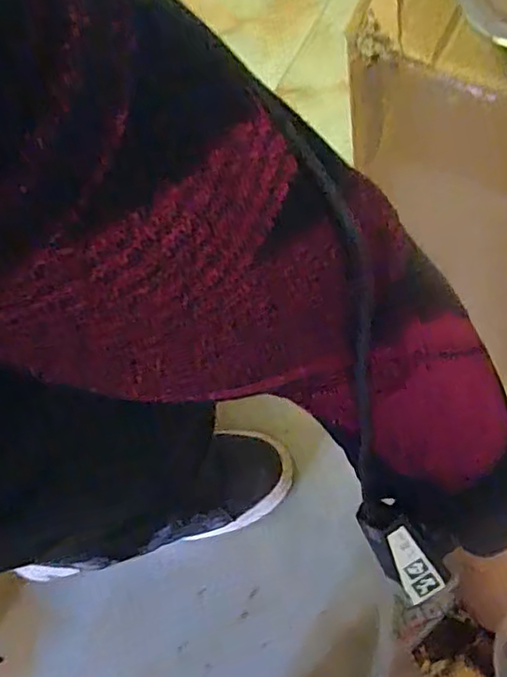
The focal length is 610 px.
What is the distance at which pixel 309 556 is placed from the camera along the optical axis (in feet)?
1.86

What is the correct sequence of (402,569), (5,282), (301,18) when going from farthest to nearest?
(301,18) → (402,569) → (5,282)

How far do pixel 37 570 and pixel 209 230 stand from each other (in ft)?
1.82

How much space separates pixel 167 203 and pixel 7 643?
1.918 feet

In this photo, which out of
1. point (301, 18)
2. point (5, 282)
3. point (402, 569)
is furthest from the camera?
point (301, 18)

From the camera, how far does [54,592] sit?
0.60 meters

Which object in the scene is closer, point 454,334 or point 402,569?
point 454,334

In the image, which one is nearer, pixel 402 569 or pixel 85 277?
pixel 85 277

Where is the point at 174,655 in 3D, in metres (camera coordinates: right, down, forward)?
(-0.073, 0.306, 0.565)

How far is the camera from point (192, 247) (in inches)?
6.31

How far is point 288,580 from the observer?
567mm

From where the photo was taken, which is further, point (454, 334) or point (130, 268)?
point (454, 334)

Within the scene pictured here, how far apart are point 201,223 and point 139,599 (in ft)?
1.70

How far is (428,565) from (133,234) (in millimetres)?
271

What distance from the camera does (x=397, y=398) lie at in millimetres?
246

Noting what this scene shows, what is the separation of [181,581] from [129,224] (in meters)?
0.51

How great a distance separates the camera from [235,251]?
167 mm

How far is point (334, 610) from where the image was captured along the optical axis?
54.3 centimetres

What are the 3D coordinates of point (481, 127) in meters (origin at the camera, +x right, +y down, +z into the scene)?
(0.134, -0.119, 0.351)

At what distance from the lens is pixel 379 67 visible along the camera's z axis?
0.37 m

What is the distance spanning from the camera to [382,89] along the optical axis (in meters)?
0.38

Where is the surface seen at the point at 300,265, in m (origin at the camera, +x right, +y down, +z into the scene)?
(0.015, -0.020, 0.183)
